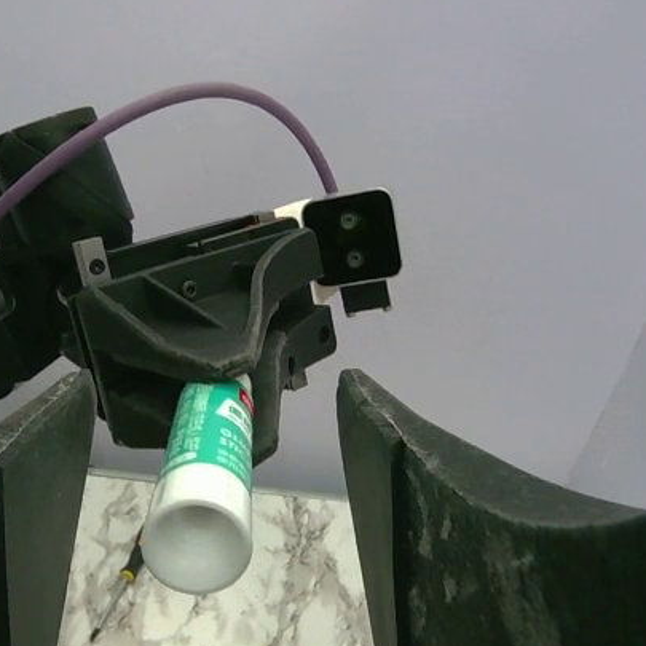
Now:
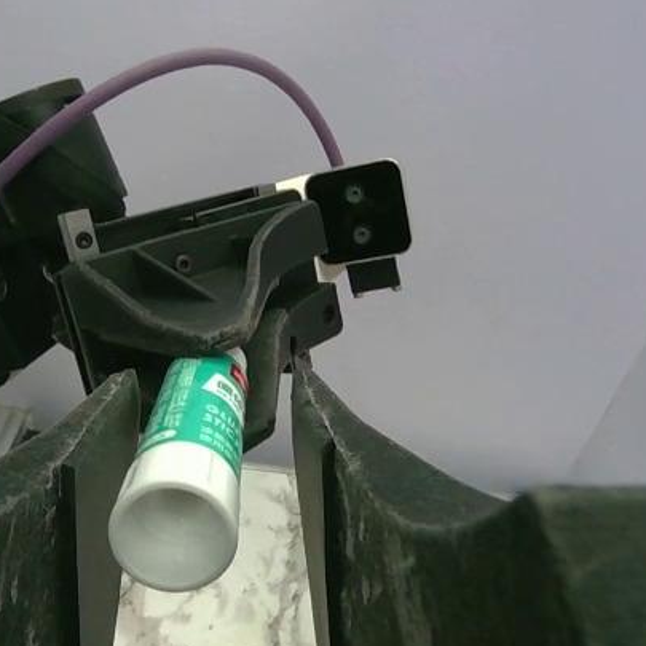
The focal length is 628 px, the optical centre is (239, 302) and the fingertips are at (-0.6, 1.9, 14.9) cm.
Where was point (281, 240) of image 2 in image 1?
[281, 267]
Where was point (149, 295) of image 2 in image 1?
[159, 320]
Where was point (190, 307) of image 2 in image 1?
[198, 332]
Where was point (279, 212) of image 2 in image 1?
[279, 240]
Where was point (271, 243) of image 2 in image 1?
[272, 270]
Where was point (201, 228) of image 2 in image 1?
[206, 255]
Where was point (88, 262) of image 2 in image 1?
[101, 288]
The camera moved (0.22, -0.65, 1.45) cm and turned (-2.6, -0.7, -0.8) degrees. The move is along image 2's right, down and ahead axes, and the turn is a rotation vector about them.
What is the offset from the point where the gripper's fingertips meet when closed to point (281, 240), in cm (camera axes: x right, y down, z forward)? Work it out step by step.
Same point in image 1: (281, 267)
Lens distortion: small
Without the rotation = (281, 267) rotated by (2.6, 0.7, 0.8) degrees = (290, 239)
Parallax in x = 290 - 281 = 9 px, too small to triangulate
Estimated depth: about 22.0 cm
Right of the camera = (x - centre x) * depth / focal length = (281 - 239) * 22.0 / 628 = 1.5 cm
Down from the camera = (y - centre y) * depth / focal length = (240 - 302) * 22.0 / 628 = -2.2 cm
From the fingertips = (right, down, depth) - fingertips = (1.5, -2.2, 22.0) - (-0.6, 1.9, 14.9) = (2.1, -4.1, 7.1) cm
Between the fingers? no
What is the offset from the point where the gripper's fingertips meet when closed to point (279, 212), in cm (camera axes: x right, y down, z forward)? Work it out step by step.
Same point in image 1: (279, 240)
Lens distortion: small
Without the rotation = (279, 240) rotated by (2.6, 0.7, 0.8) degrees = (288, 212)
Parallax in x = 288 - 279 = 9 px, too small to triangulate
Estimated depth: about 23.1 cm
Right of the camera = (x - centre x) * depth / focal length = (279 - 239) * 23.1 / 628 = 1.5 cm
Down from the camera = (y - centre y) * depth / focal length = (212 - 302) * 23.1 / 628 = -3.3 cm
From the fingertips = (right, down, depth) - fingertips = (1.5, -3.3, 23.1) - (-0.6, 1.9, 14.9) = (2.1, -5.2, 8.2) cm
Between the fingers? no
